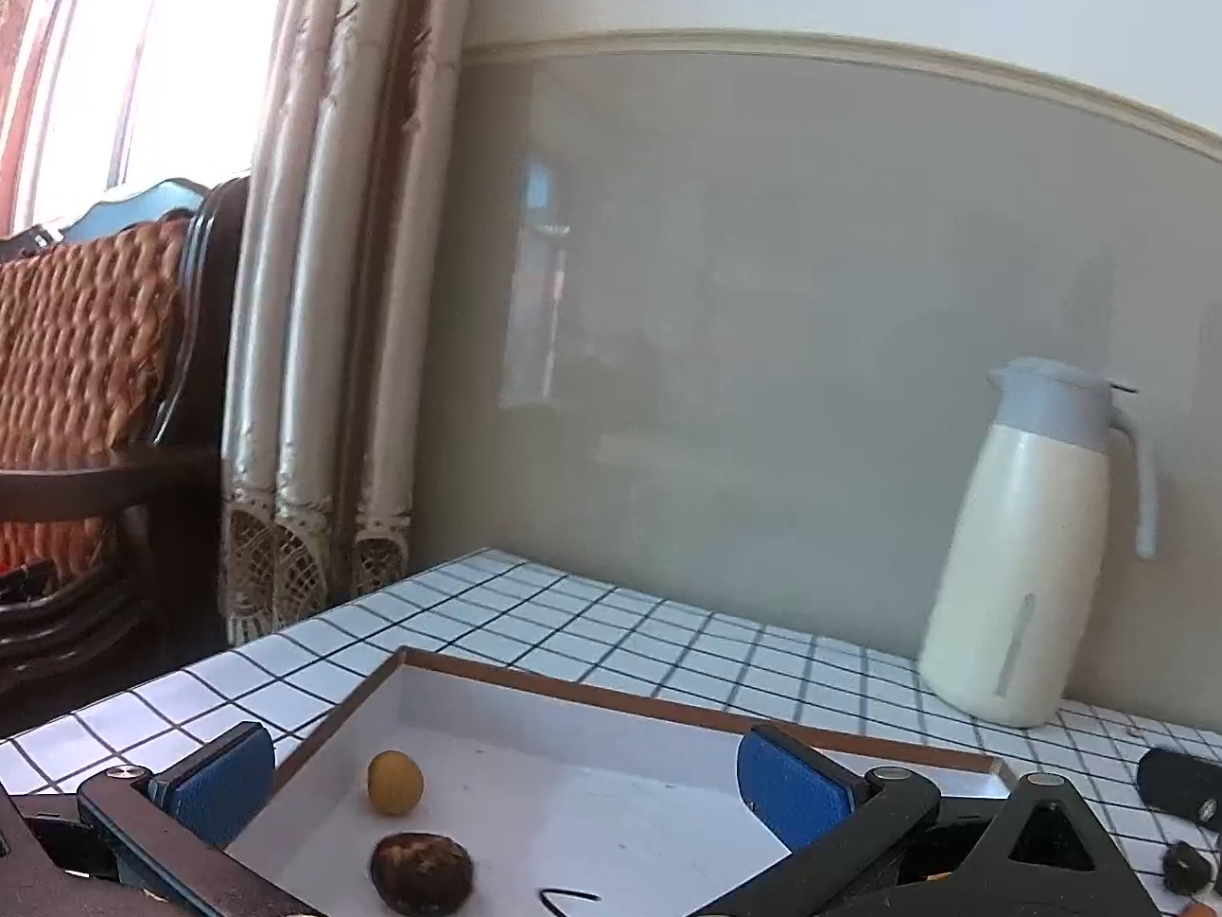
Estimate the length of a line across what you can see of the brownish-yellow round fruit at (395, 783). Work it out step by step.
Physical size: about 2.8 cm
Edges: (395, 750), (395, 815)
Size in pixels = 815 - 750 = 65 px
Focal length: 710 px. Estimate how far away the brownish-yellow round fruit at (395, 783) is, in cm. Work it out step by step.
Depth = focal length * physical size / size in pixels = 710 * 2.8 / 65 = 30.6 cm
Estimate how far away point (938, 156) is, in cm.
46.6
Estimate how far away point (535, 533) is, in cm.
71.4
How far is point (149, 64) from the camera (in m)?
1.032
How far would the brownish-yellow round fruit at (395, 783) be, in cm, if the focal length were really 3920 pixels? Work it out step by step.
Depth = focal length * physical size / size in pixels = 3920 * 2.8 / 65 = 168.9 cm
